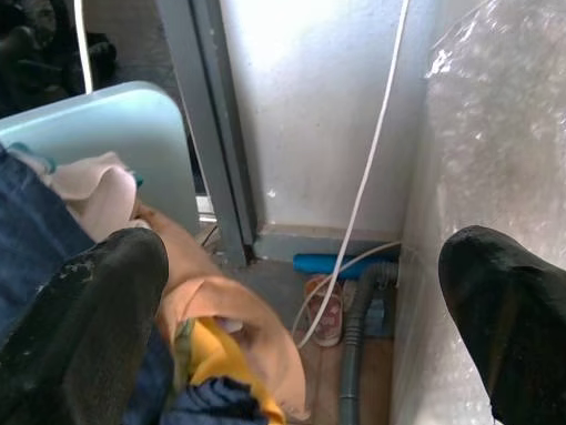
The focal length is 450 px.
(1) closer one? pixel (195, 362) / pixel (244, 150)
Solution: pixel (195, 362)
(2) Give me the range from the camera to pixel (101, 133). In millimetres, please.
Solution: around 387 mm
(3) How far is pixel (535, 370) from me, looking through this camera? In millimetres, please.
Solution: around 70 mm
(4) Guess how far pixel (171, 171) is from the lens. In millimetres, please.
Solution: around 430 mm
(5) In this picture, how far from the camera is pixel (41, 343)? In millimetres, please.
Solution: around 60 mm
